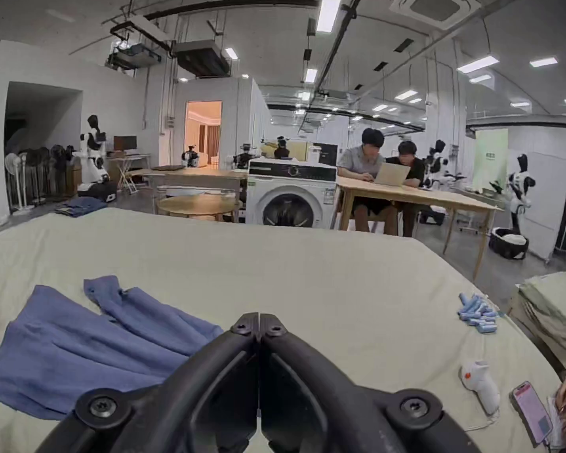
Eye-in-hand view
(1) camera to the spot at column 225, row 124 distance pls
Solution: The camera is 5.81m from the spot at column 225, row 124.
(2) Determine whether the spot at column 271, row 162 is positioned at a distance of less than 1m from the camera. Yes or no?
Solution: no
(3) depth check: the spot at column 133, row 67 vs the spot at column 80, row 332, which is farther
Solution: The spot at column 133, row 67 sits farther back.
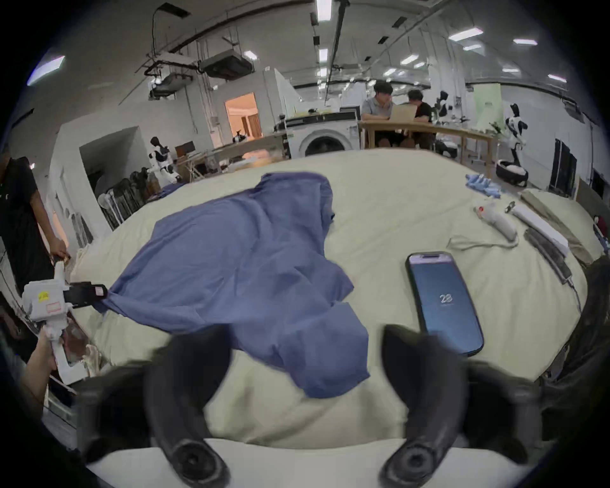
(4) camera to the spot at column 390, row 289 distance pls
Solution: The camera is 0.20m from the spot at column 390, row 289.
(5) Determine whether the spot at column 193, row 174 is positioned at a distance of less than 3m from the camera. Yes or no?
Solution: no
(6) depth check: the spot at column 368, row 269 vs the spot at column 247, row 373, which is farther
Solution: The spot at column 368, row 269 sits farther back.
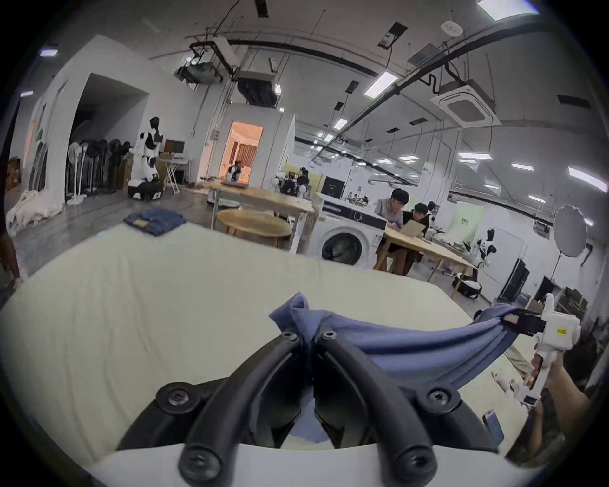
(7) camera to the spot at column 252, row 218 distance pls
Solution: The camera is 1.77m from the spot at column 252, row 218.
(8) Determine whether the spot at column 260, row 221 is positioned at a distance of less than 4m from the camera. Yes or no?
Solution: yes
(9) depth check: the spot at column 209, row 374 vs the spot at column 365, row 305, which is farther
Solution: The spot at column 365, row 305 sits farther back.
